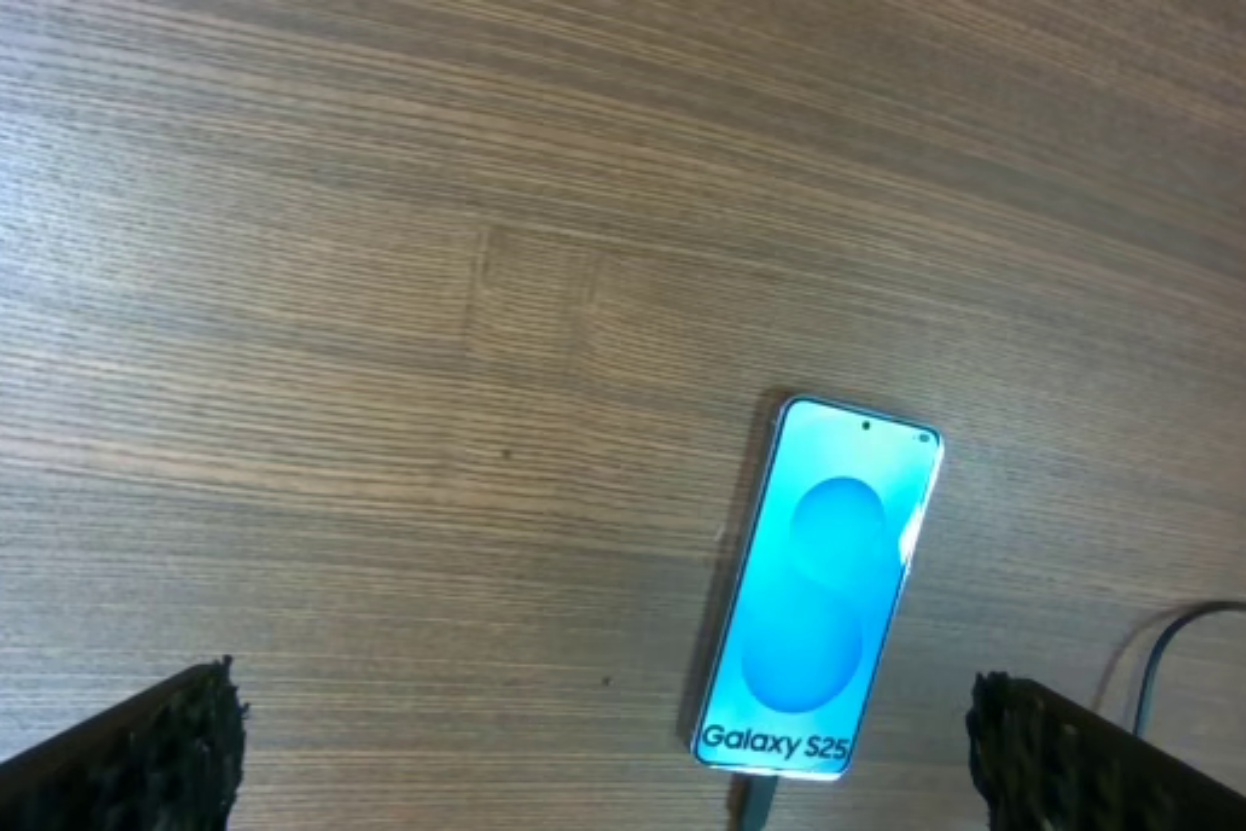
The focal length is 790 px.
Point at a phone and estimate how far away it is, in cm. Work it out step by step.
Pixel: (853, 462)
Endpoints: (771, 774), (866, 412)
Span in the image = sqrt((866 - 771)**2 + (774 - 412)**2) = 374 px
Physical span ~ 14.6 cm
Distance = focal length * physical span / span in the image = 790 * 14.6 / 374 = 30.8 cm
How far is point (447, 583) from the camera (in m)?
0.270
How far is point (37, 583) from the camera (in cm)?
23.6
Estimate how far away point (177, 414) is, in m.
0.240
